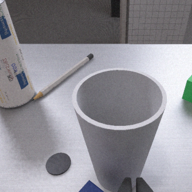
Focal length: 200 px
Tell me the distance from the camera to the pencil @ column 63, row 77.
Around 0.329 m
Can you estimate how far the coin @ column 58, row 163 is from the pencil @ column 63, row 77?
Around 0.151 m
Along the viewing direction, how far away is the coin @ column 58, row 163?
Around 0.218 m
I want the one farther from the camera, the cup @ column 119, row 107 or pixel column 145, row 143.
The cup @ column 119, row 107
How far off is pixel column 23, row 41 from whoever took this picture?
Around 2.437 m
